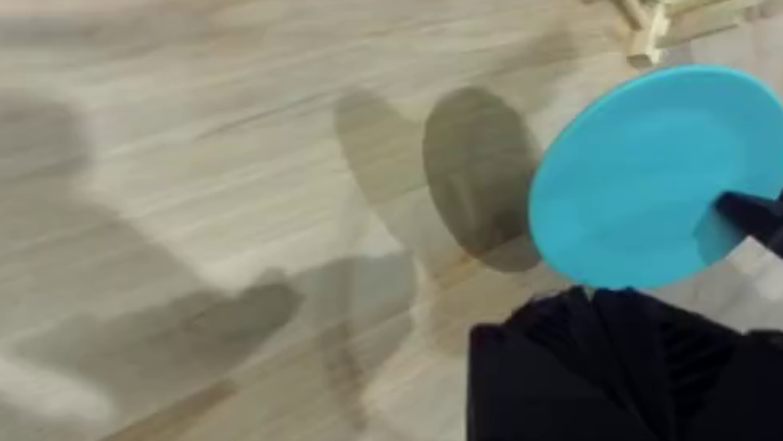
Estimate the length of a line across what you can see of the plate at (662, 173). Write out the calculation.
Actual size: about 11.1 cm
Opposite edges: (563, 272), (755, 80)
Size in pixels = sqrt((755 - 563)^2 + (272 - 80)^2) = 272 px
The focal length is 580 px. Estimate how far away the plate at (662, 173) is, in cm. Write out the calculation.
Depth = focal length * actual size / size in pixels = 580 * 11.1 / 272 = 23.7 cm
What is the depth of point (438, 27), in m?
0.292
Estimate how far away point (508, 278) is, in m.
0.338
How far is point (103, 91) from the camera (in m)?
0.195
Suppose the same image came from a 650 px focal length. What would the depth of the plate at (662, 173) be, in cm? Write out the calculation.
Depth = focal length * actual size / size in pixels = 650 * 11.1 / 272 = 26.5 cm
